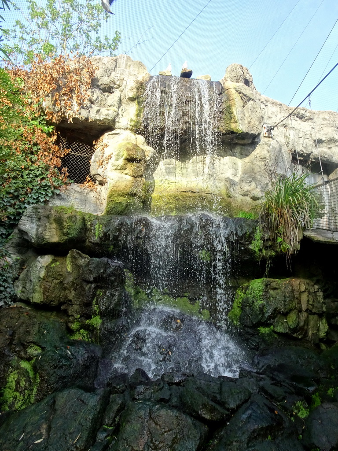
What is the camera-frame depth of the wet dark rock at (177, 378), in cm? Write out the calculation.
Edge pixels: (161, 376), (190, 376)
Real size across the line of sight ≈ 36.0 cm
Apparent size = 190 − 161 = 29 px
Focal length ≈ 280 px
Depth = focal length × real size / apparent size = 280 × 36.0 / 29 = 347.6 cm
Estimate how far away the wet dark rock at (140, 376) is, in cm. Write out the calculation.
Edge pixels: (129, 379), (150, 379)
Real size across the line of sight ≈ 27.5 cm
Apparent size = 150 − 129 = 21 px
Depth = focal length × real size / apparent size = 280 × 27.5 / 21 = 366.7 cm
